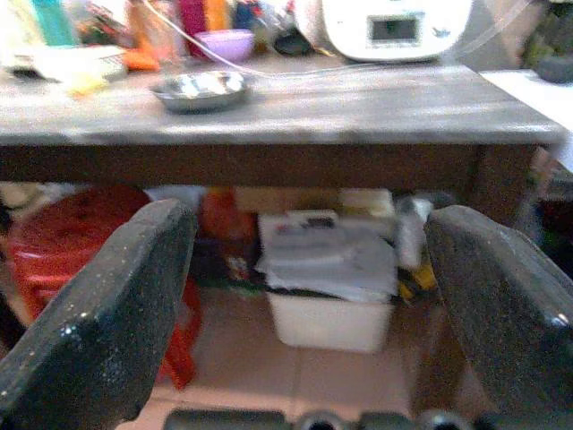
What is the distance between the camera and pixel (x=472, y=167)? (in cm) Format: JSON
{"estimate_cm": 44.5}

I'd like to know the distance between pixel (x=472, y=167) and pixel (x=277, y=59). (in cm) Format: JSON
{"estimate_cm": 61.5}

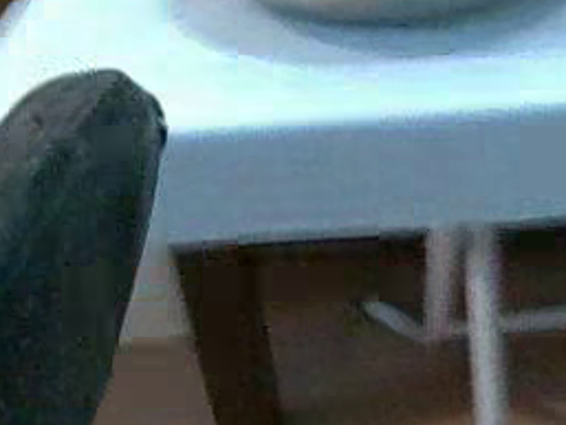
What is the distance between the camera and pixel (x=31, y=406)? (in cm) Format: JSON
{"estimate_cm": 7.4}

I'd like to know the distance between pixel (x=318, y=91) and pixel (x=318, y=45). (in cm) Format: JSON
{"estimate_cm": 3.4}

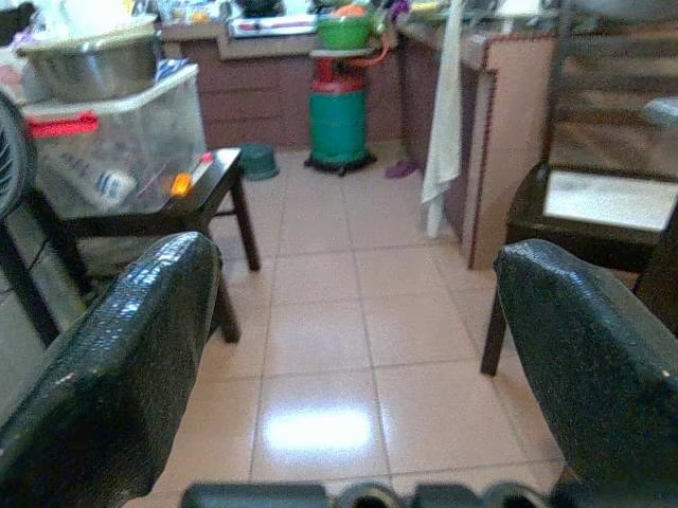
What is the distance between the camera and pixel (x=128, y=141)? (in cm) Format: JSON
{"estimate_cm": 87.7}

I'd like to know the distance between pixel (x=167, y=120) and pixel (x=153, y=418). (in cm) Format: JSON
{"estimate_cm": 105.2}

